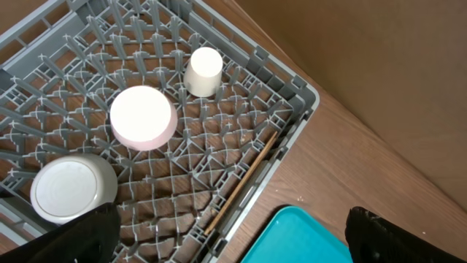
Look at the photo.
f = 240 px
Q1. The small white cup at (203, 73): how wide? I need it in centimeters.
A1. 6.1 centimeters

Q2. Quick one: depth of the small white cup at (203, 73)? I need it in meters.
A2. 0.418 meters

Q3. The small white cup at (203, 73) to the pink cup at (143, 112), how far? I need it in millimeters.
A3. 122 millimeters

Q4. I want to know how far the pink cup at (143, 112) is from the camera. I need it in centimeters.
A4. 40.1 centimeters

